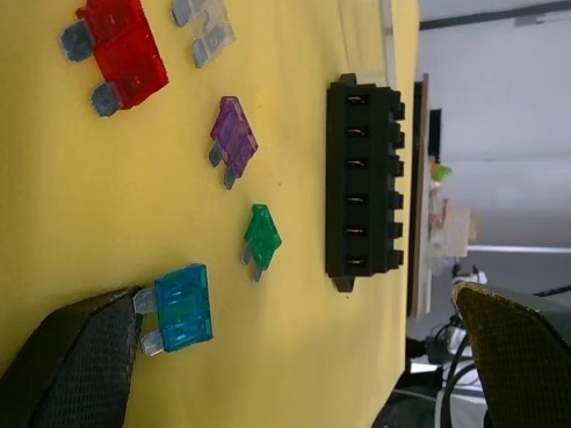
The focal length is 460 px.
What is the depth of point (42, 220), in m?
0.076
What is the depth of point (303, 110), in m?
0.203
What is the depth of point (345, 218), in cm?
23.6
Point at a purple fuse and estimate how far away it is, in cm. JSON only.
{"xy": [235, 146], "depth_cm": 13.3}
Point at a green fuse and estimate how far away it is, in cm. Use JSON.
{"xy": [262, 239], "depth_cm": 15.5}
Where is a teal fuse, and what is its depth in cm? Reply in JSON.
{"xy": [178, 297], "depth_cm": 10.1}
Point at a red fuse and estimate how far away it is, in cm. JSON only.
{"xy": [110, 30], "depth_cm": 8.4}
